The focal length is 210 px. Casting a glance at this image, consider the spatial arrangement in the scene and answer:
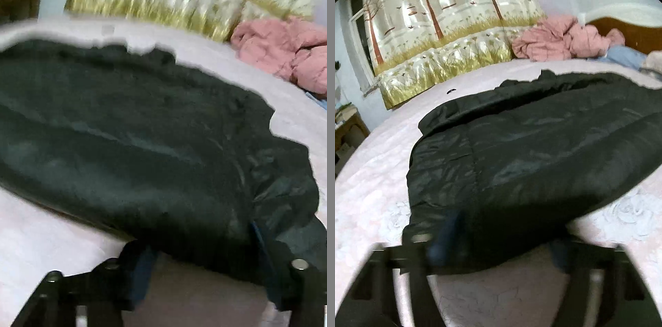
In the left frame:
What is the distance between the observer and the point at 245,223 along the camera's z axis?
0.113 m

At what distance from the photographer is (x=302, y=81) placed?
2.346 feet

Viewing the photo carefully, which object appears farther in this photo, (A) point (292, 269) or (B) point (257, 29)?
(B) point (257, 29)

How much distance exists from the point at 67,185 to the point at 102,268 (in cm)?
5.9

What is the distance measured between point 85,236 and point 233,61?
2.719 ft

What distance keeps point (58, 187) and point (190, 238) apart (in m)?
0.085

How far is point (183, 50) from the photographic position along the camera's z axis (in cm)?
66.8

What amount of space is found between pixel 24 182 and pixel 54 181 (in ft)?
0.091

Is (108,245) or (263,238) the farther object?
(108,245)

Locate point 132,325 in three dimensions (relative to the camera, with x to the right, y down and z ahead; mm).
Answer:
(-22, 88, 92)

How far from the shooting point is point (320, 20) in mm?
849

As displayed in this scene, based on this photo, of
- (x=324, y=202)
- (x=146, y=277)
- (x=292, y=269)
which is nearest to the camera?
(x=292, y=269)

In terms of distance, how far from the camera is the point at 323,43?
2.205 ft

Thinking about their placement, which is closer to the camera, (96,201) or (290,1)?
(96,201)

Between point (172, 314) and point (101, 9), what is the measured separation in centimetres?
150.7

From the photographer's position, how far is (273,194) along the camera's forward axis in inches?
5.94

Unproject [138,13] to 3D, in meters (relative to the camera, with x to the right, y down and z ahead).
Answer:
(-0.212, -0.955, 1.106)

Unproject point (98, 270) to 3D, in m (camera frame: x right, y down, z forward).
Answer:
(-0.029, 0.044, 0.078)

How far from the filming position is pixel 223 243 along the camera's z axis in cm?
10.9

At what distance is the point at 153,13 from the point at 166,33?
1.279ft

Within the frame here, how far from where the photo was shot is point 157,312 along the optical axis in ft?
0.329

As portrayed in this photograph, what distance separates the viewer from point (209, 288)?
0.381ft

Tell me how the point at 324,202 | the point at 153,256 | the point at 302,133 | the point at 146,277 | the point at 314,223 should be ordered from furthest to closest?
the point at 302,133, the point at 324,202, the point at 314,223, the point at 153,256, the point at 146,277
